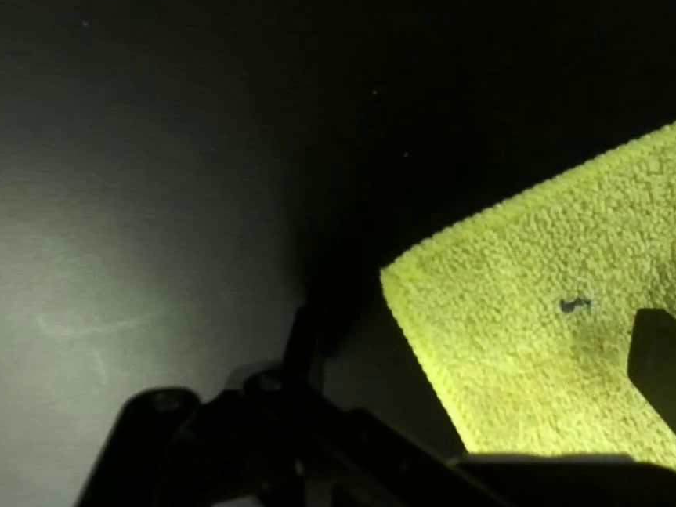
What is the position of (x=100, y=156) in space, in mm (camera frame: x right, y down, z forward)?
(-59, -24, 146)

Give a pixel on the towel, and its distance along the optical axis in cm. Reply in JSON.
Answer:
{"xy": [556, 370], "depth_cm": 15.9}

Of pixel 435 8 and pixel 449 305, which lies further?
pixel 449 305

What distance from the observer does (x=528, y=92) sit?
0.141 m

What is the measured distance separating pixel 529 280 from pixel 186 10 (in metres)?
0.109

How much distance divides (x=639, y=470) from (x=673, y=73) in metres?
0.101

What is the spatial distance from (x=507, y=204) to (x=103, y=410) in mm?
126

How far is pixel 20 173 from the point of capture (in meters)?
0.147

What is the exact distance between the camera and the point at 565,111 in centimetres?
14.3

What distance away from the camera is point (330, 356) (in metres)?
0.163

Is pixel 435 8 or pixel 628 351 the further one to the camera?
pixel 628 351

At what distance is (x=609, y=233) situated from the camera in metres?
0.148

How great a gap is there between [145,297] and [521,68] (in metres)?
0.114

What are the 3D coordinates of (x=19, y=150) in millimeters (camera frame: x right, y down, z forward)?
(-78, -25, 146)

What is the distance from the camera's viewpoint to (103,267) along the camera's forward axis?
0.155m

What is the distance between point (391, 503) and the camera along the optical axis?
0.078m

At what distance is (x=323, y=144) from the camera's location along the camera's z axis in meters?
0.145
